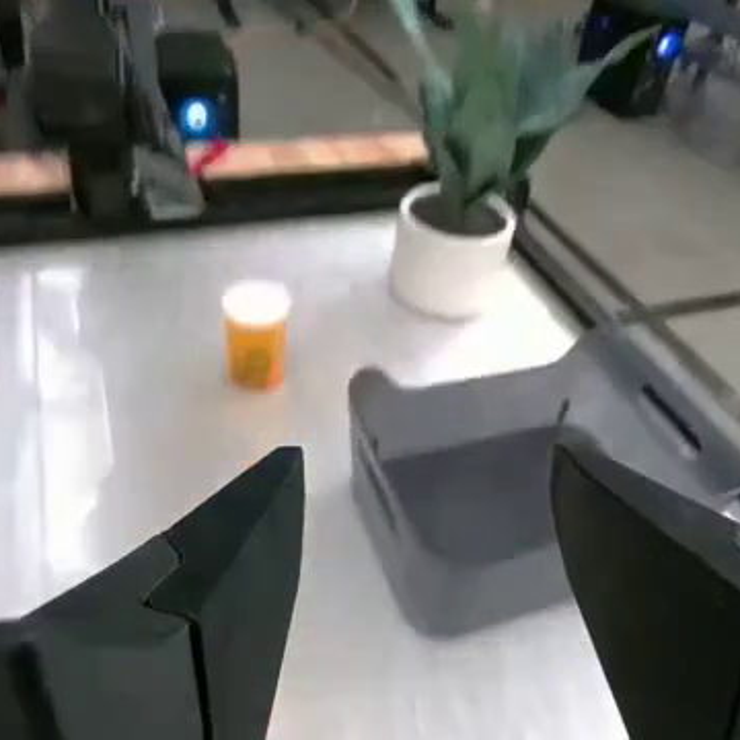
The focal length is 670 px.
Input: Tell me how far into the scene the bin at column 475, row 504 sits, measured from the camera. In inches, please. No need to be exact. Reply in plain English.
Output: The bin at column 475, row 504 is at a depth of 16 inches.
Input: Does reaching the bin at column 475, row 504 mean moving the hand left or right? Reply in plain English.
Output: To reach the bin at column 475, row 504, the hand has to go right.
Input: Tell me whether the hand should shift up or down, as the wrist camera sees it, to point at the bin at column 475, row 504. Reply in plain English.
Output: Pointing the TCP at the bin at column 475, row 504 means moving it in the image down.
